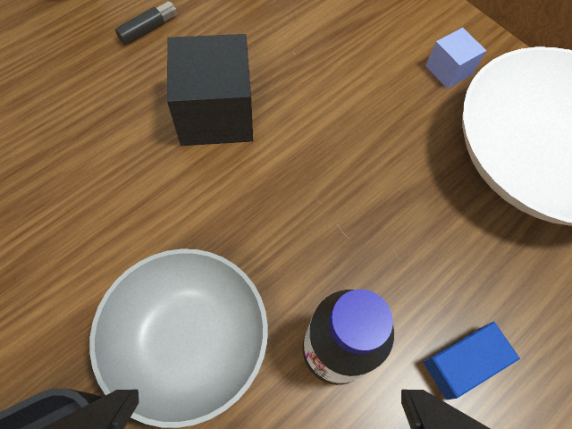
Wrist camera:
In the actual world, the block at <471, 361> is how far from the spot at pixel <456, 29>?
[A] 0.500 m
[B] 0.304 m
B
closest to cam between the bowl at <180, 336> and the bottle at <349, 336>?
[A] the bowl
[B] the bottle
B
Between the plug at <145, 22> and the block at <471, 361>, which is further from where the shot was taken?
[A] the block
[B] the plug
B
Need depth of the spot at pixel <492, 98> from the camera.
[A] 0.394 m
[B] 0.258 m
A
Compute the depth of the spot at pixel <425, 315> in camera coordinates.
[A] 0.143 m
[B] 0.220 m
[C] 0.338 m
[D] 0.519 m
C
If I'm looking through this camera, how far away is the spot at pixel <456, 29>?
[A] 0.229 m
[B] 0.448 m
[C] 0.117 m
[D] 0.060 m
B
